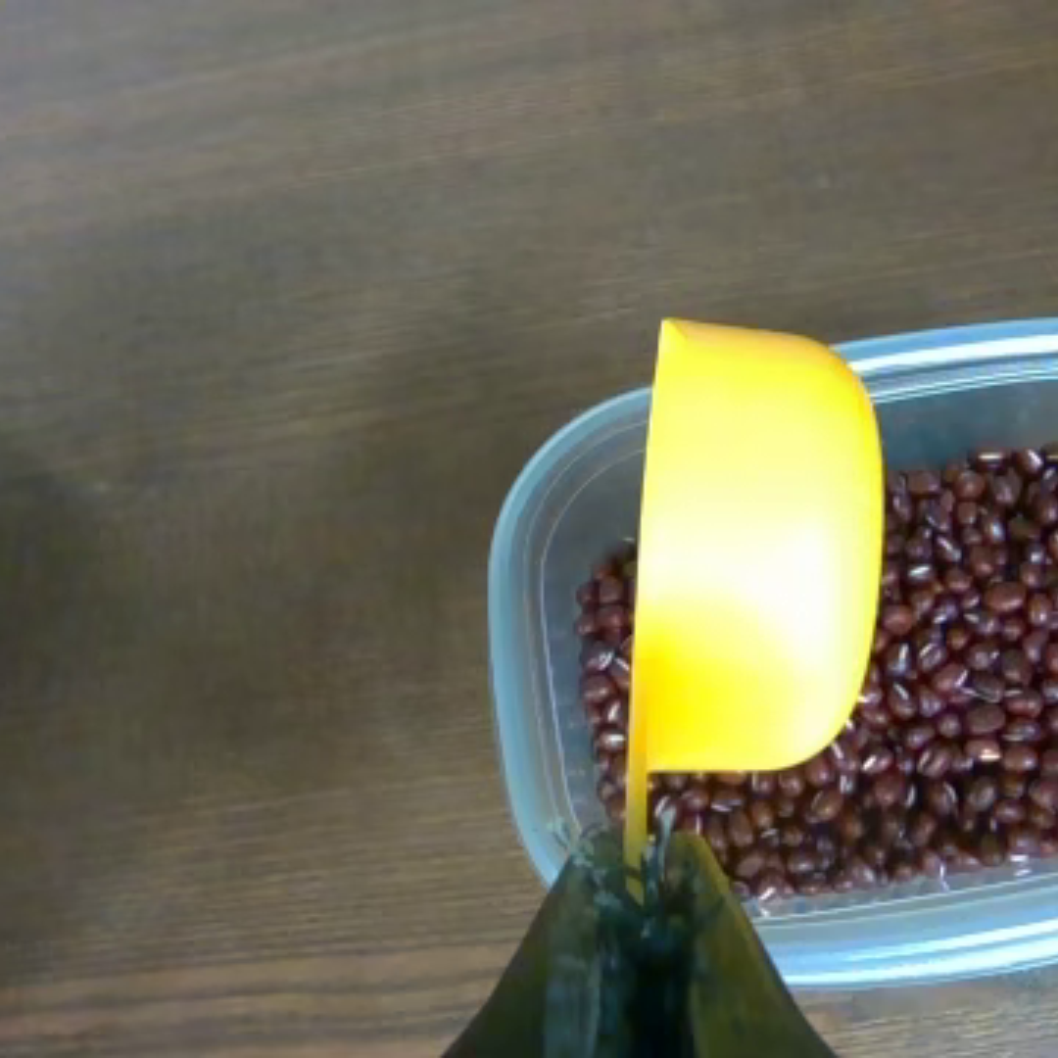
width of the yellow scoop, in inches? 1.1
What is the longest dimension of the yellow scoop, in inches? 2.1
